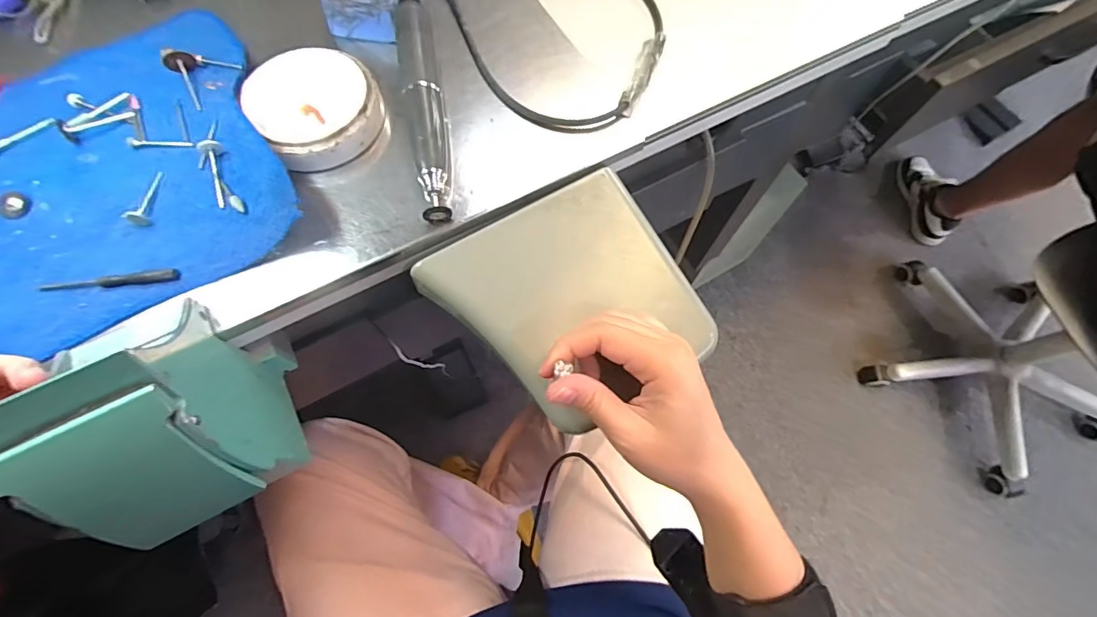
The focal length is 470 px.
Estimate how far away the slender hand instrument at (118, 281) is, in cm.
28.5
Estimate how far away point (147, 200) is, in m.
0.297
